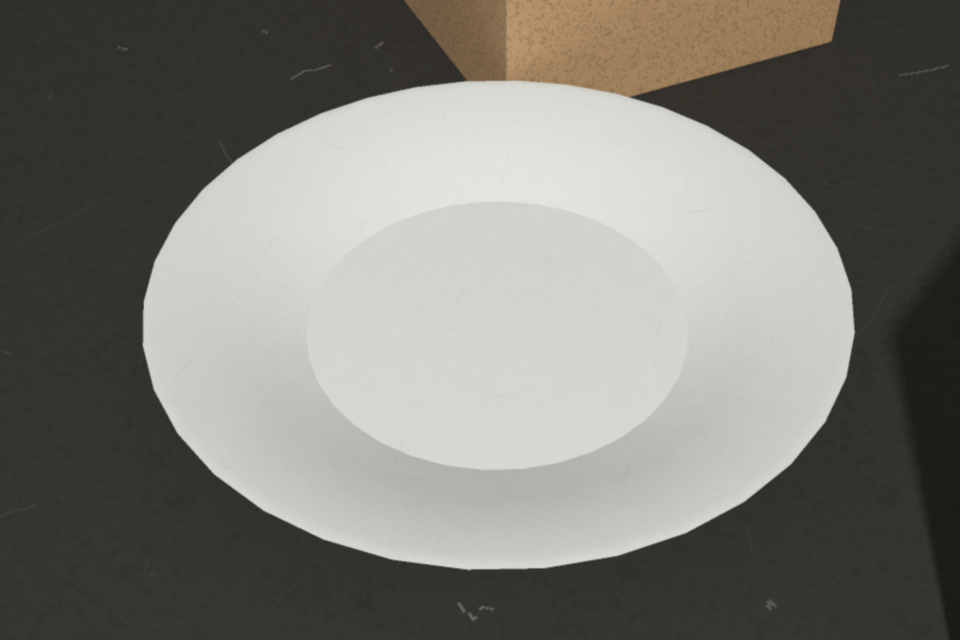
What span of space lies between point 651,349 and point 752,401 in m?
0.033

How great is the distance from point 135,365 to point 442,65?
0.494 ft

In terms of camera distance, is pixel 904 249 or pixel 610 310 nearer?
pixel 610 310

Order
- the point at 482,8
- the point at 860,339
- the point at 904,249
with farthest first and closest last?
1. the point at 482,8
2. the point at 904,249
3. the point at 860,339

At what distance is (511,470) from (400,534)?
0.121 feet

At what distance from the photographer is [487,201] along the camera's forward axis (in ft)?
1.101

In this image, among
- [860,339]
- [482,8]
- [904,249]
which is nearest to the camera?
[860,339]

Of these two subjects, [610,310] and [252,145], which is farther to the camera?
[252,145]

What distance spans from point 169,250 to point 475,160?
0.090m

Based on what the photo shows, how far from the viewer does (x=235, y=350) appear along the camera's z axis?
28.5cm

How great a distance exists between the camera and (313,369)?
0.954 feet

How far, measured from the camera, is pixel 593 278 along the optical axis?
312 mm

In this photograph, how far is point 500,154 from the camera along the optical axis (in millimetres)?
340

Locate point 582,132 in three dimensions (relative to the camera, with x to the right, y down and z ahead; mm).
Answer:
(29, -52, 341)

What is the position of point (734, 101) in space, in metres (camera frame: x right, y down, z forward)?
(0.078, -0.067, 0.375)

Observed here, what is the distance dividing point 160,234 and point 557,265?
11.0 cm

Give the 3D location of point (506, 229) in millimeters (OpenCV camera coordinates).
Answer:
(7, -24, 327)

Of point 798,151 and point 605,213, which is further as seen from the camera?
point 798,151

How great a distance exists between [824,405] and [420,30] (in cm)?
20.9

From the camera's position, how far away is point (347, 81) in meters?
0.386

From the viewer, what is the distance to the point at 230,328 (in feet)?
0.950

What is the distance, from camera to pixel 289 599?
0.250 m

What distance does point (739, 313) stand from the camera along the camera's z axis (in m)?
0.294
